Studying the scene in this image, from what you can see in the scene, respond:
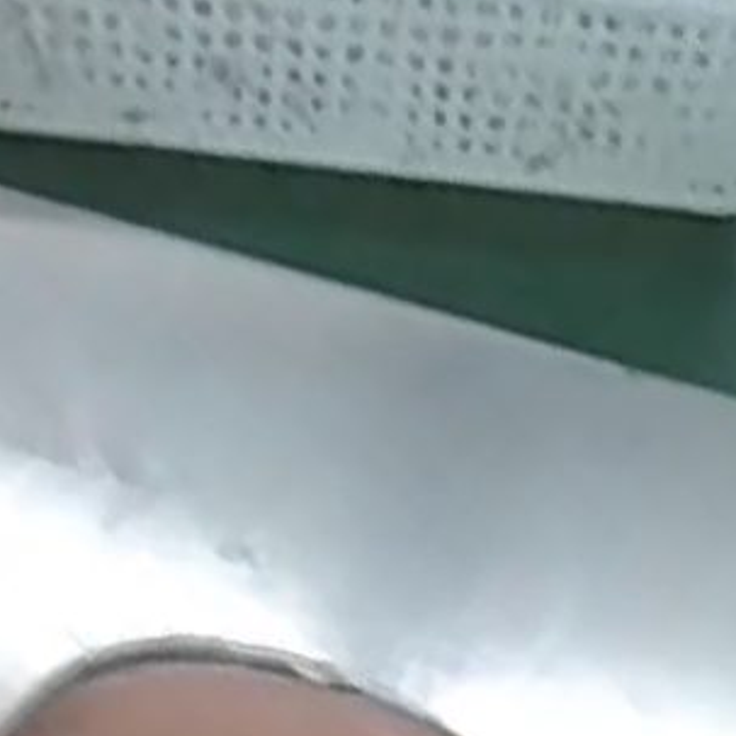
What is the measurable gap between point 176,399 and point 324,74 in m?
0.156

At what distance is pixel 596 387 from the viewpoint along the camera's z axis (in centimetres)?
57.0

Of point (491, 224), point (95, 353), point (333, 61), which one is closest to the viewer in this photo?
point (95, 353)

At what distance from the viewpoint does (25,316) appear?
574 millimetres

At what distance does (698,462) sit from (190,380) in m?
0.162

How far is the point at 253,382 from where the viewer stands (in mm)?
566

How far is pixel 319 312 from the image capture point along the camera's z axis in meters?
0.592

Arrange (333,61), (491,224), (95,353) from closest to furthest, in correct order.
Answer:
(95,353), (333,61), (491,224)

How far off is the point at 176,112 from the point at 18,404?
0.170 m

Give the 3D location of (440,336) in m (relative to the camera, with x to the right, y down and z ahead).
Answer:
(0.024, -0.010, 0.586)

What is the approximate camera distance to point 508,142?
2.197 feet

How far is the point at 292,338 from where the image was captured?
580 millimetres

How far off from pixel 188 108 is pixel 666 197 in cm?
18.9

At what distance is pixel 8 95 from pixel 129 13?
0.079m

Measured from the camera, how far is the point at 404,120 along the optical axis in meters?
0.668

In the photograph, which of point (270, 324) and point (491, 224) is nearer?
point (270, 324)

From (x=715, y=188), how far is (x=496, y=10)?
0.124m

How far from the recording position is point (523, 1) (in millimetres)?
612

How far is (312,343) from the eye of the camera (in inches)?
22.82

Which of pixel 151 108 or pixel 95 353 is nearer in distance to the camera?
pixel 95 353

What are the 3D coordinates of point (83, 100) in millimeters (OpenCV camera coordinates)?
(-109, -103, 675)

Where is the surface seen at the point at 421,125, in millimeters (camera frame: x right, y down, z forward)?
(20, -92, 665)
